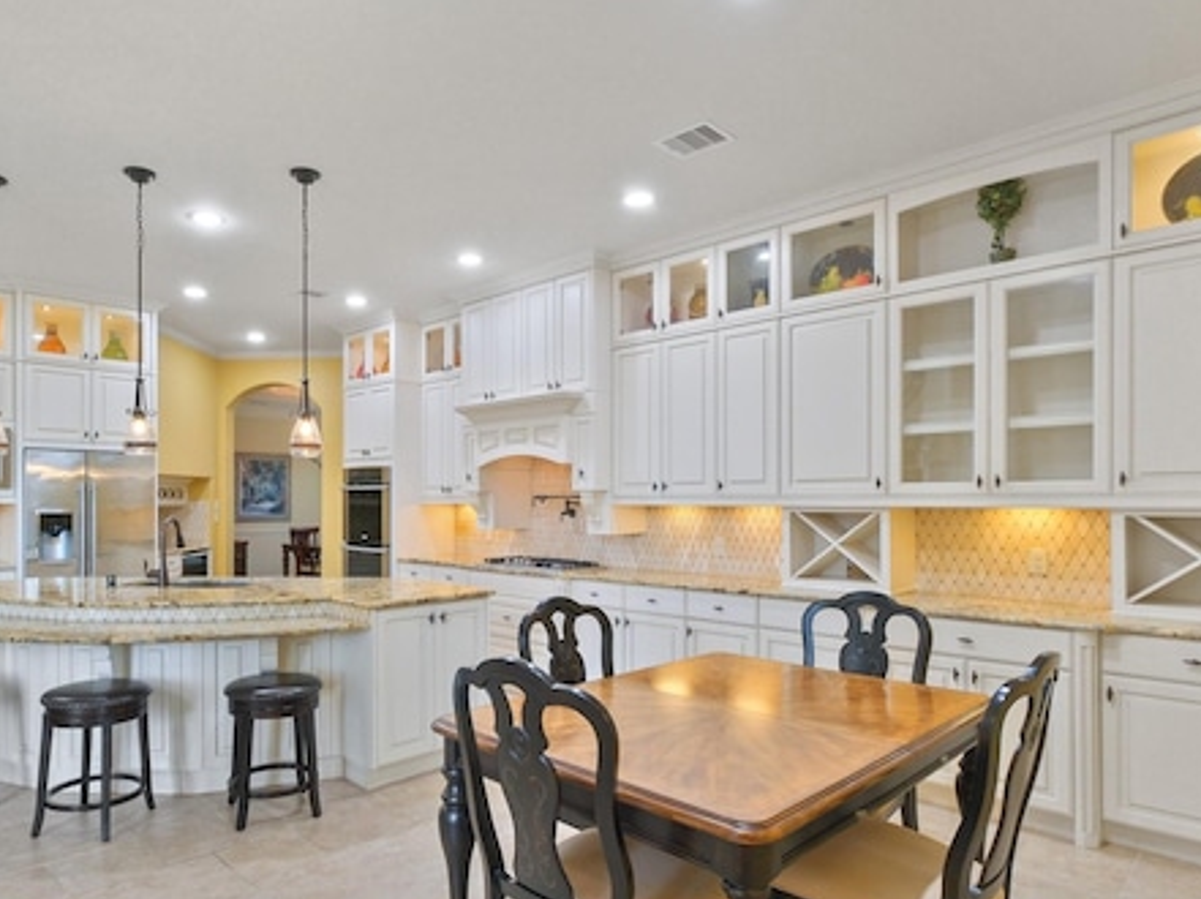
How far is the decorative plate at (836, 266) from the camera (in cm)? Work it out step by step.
Endpoints: (808, 274), (873, 262)
Real span ≈ 35.0 cm
Apparent span = √((873 − 808)² + (274 − 262)²) = 66 px
Focal length ≈ 780 px
Distance = focal length × real span ÷ apparent span = 780 × 35.0 ÷ 66 = 413.6 cm
